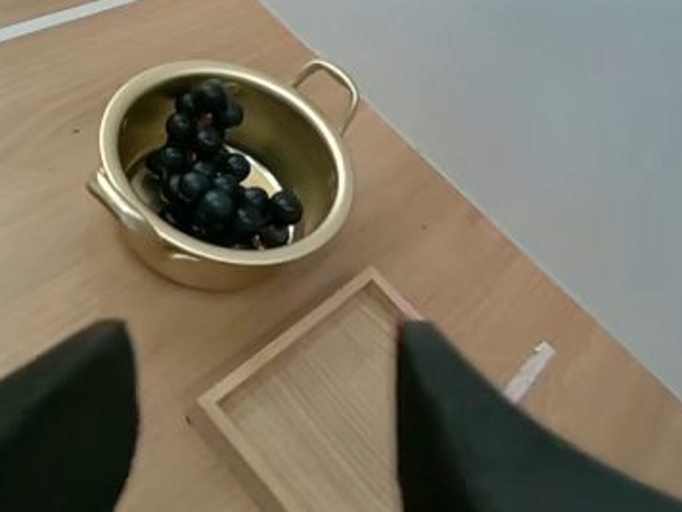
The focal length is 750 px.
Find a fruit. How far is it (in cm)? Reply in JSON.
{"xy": [286, 208], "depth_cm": 47.9}
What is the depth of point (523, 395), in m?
0.524
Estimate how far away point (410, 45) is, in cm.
61.2
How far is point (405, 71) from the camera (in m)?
0.628
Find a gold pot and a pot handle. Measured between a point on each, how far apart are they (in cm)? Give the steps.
Gold pot: at (294, 148), depth ≈ 54.5 cm
Pot handle: at (340, 77), depth ≈ 53.4 cm
Difference across the image ≈ 6.1 cm
Depth difference = 54.5 - 53.4 = 1.1 cm
Straight-line distance = sqrt(difference across the image^2 + depth difference^2) = sqrt(6.1^2 + 1.1^2) = 6.2 cm
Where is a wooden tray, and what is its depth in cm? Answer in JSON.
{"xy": [297, 418], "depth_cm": 44.1}
